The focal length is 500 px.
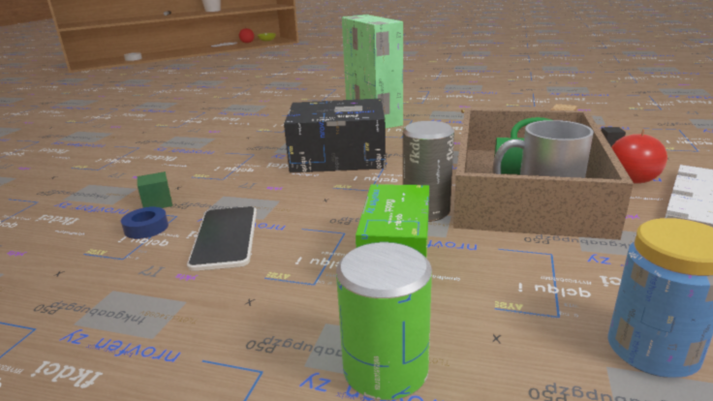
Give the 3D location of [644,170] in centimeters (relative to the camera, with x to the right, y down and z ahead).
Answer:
(40.8, -4.2, 72.3)

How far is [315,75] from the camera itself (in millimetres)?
1567

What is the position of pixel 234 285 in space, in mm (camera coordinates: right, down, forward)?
(-137, 95, 564)

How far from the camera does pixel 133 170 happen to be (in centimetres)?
89.7

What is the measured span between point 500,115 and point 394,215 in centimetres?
42.4

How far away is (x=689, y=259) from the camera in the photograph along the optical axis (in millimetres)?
370

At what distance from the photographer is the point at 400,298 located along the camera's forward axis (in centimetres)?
36.0

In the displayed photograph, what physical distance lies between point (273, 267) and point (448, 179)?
0.824 ft

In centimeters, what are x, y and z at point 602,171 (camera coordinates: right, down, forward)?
(33.2, -3.9, 69.1)

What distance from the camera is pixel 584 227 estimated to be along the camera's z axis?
2.037 ft

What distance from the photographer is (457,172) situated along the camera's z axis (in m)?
0.635

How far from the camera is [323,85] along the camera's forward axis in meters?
1.432

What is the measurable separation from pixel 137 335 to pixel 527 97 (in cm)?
103.6

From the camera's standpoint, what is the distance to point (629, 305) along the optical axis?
41.4cm

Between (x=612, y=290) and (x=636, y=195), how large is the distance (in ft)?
0.848

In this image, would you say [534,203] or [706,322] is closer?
[706,322]

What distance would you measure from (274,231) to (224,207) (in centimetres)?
11.6

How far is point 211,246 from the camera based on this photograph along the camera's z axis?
628 millimetres
